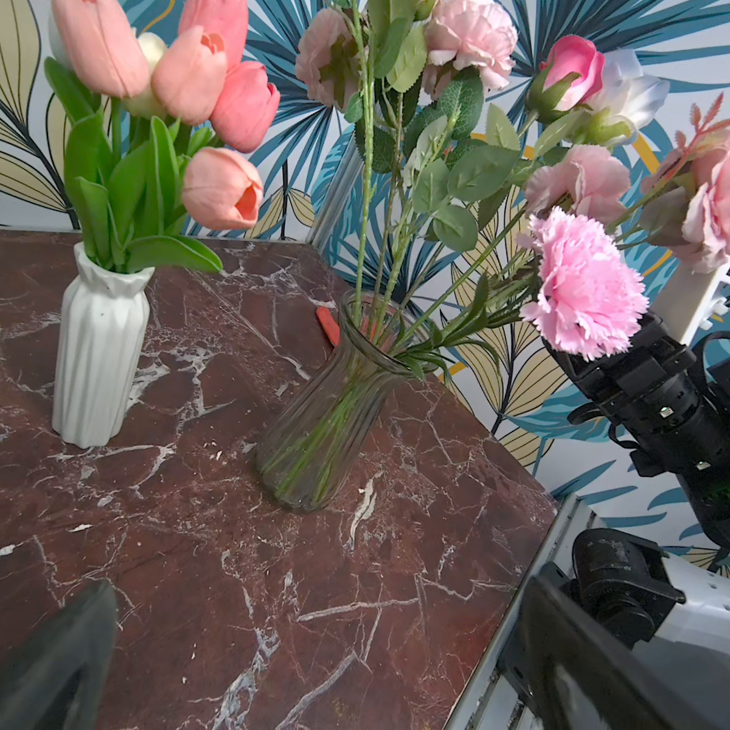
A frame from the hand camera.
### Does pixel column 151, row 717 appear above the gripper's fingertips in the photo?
No.

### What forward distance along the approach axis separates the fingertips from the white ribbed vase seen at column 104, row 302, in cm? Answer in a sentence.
Moving straight along its axis, the tool tip reaches the level of the white ribbed vase seen at column 104, row 302 after 22.2 cm.

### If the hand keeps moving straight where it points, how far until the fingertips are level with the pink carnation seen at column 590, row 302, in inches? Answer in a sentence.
The remaining forward travel before the fingers are even with the pink carnation seen at column 590, row 302 is 4.5 in.

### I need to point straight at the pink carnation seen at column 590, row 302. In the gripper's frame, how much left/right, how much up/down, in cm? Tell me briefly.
The gripper should go 12.5 cm right and 2.7 cm up.

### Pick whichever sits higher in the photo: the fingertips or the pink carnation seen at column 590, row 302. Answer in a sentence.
In the photo, the pink carnation seen at column 590, row 302 appears higher than the fingertips.

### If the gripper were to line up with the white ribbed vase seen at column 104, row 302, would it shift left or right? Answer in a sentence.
Measured against the claw, the white ribbed vase seen at column 104, row 302 lies left.

